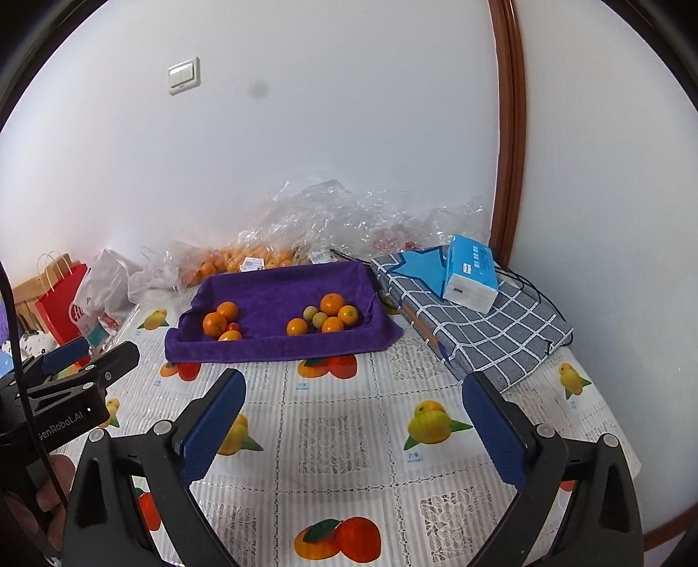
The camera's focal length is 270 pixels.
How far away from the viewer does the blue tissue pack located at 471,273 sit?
0.409 m
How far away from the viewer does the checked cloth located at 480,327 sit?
0.392 m
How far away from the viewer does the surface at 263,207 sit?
0.606 m
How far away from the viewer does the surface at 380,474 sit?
0.235 m
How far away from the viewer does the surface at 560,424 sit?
0.244 m
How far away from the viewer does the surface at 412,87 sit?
0.475 m
